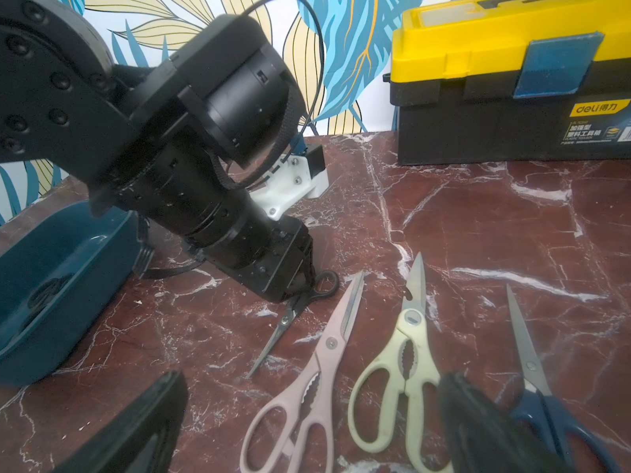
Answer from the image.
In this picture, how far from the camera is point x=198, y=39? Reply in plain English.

14.6 centimetres or so.

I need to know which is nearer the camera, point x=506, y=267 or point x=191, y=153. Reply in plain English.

Point x=191, y=153 is nearer.

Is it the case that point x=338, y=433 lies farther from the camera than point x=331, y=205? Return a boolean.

false

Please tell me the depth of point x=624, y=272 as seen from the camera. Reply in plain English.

It's 27.5 centimetres away.

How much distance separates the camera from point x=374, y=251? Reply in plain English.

It's about 34.2 centimetres away.

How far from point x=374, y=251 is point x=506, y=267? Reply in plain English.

They're about 14.3 centimetres apart.

